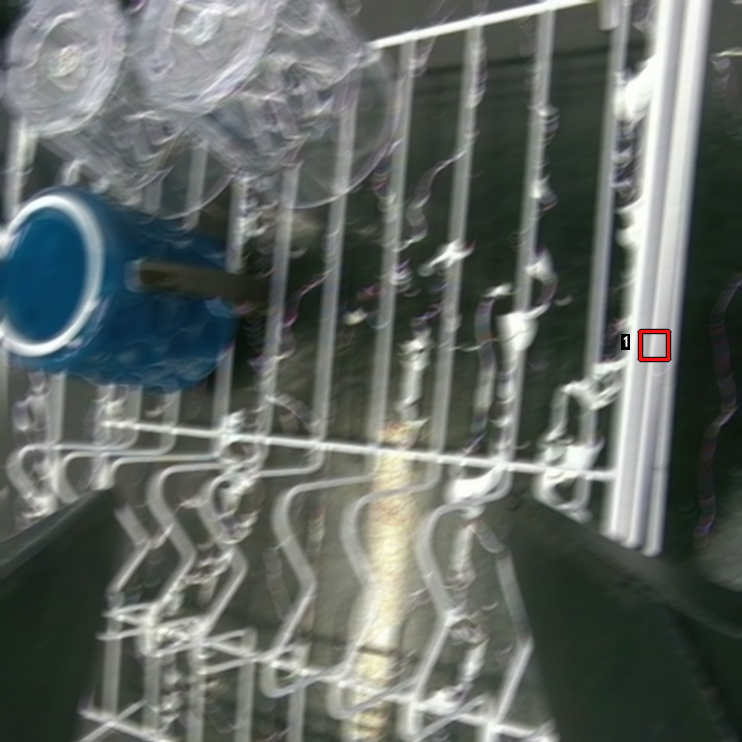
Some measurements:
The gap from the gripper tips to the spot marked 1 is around 197 millimeters.
